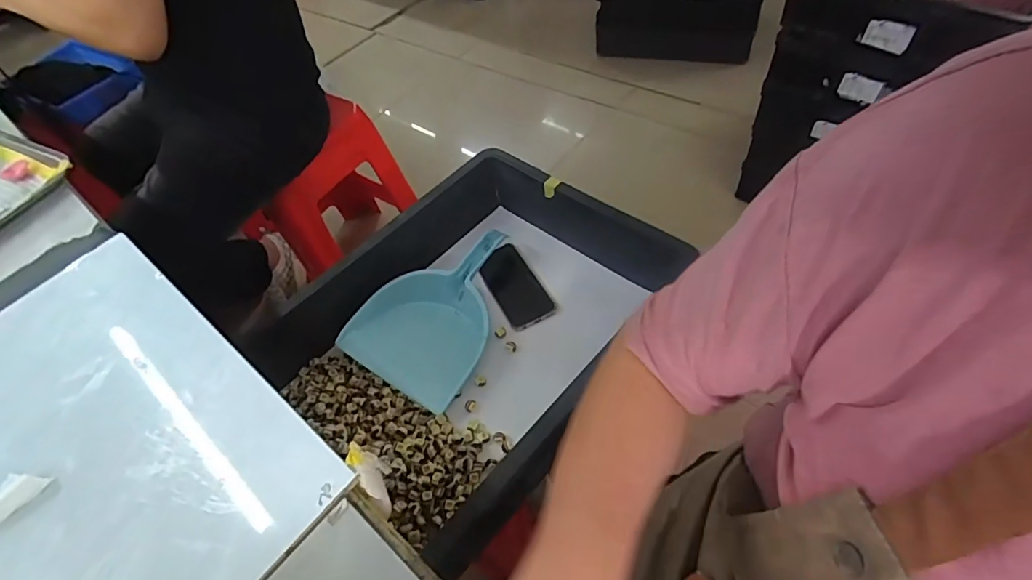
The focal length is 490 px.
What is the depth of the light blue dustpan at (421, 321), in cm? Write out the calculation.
Edges: (494, 229), (387, 382)
True span across the line of sight ~ 28.9 cm
Span in the image = sqrt((494 - 387)**2 + (382 - 229)**2) = 187 px
Depth = focal length * true span / span in the image = 490 * 28.9 / 187 = 75.7 cm
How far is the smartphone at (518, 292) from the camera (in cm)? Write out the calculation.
Edges: (493, 250), (538, 322)
True span across the line of sight ~ 13.7 cm
Span in the image = sqrt((538 - 493)**2 + (322 - 250)**2) = 85 px
Depth = focal length * true span / span in the image = 490 * 13.7 / 85 = 79.0 cm
